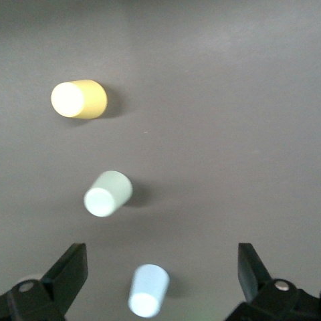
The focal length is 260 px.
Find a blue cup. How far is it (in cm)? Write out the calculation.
Position in the image: (148, 291)
Edges: (131, 285), (165, 296)
Size in the image = √((165 − 131)² + (296 − 285)²) = 36 px
Physical size ≈ 7.3 cm
Distance = focal length × physical size / size in the image = 260 × 7.3 / 36 = 52.7 cm
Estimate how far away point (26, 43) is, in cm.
48.7
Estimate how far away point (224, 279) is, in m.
0.569
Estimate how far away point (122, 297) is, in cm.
60.0
